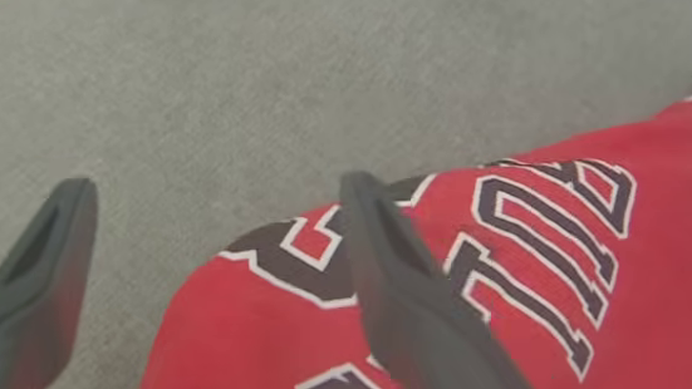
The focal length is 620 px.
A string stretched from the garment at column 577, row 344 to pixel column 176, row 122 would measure 7.2 inches.
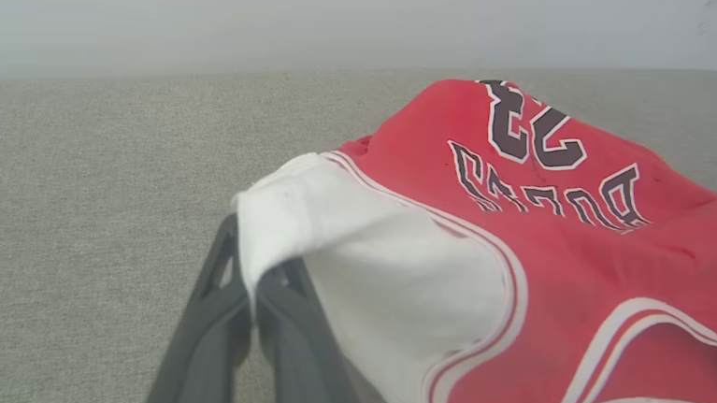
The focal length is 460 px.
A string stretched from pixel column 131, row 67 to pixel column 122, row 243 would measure 15.3 inches.
